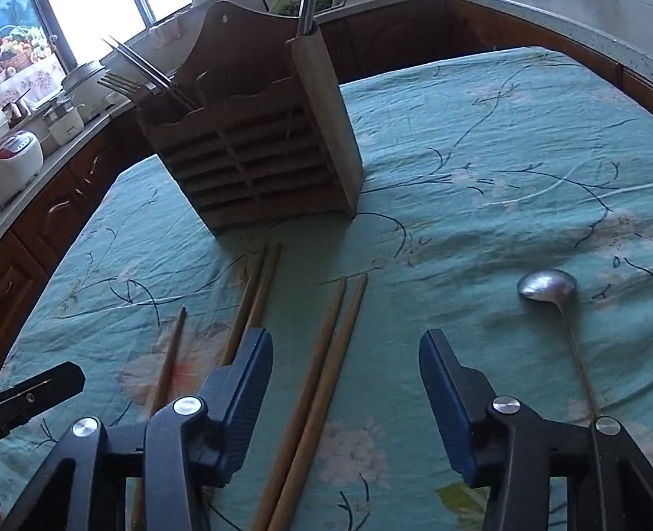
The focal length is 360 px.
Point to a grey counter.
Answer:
(630,26)

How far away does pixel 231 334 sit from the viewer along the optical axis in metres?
0.221

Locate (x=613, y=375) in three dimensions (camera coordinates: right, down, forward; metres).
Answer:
(0.129, 0.053, 0.121)

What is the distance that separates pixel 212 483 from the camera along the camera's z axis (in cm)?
6.8

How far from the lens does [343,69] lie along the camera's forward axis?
3.622 feet

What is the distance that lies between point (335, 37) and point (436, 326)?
1.148 metres

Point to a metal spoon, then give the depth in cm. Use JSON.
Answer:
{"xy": [548, 287], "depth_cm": 16.2}

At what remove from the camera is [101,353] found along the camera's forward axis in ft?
0.856

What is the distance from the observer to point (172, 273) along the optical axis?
11.85 inches

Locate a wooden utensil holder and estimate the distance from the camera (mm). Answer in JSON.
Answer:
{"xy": [258, 156], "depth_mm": 244}

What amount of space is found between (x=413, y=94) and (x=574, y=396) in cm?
36.6

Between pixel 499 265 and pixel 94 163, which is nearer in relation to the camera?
pixel 499 265

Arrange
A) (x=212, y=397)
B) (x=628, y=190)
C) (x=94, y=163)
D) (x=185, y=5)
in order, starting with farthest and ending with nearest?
1. (x=185, y=5)
2. (x=94, y=163)
3. (x=628, y=190)
4. (x=212, y=397)

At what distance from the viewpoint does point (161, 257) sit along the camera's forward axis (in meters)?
0.326

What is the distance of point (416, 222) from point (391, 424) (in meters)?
0.137

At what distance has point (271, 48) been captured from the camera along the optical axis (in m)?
0.233

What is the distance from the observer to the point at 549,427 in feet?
0.226

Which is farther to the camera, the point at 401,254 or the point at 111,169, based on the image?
the point at 111,169

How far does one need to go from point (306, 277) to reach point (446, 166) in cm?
14.2

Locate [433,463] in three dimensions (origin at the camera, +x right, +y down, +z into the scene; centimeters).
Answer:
(4.4, 8.5, 13.3)
